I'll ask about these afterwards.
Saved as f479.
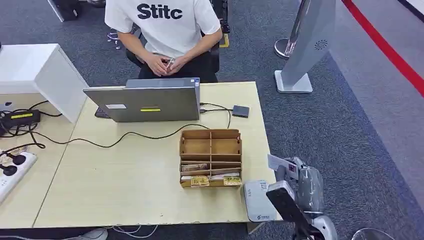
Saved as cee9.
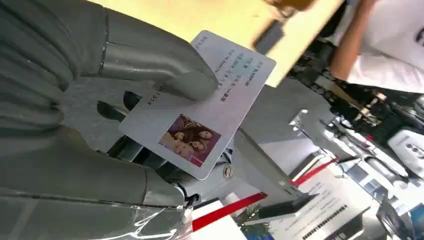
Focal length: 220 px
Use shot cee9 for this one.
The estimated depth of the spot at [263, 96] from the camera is 7.5 ft.
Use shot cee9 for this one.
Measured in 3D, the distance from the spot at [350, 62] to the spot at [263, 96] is 4.9 ft.
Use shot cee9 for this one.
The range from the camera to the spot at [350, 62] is 2.6 ft.
